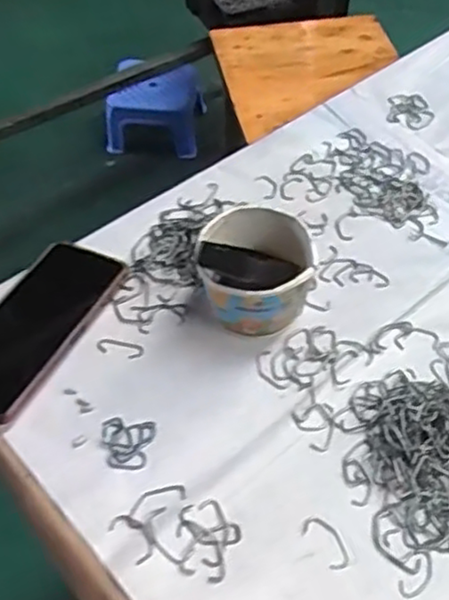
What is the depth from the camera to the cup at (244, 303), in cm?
56.1
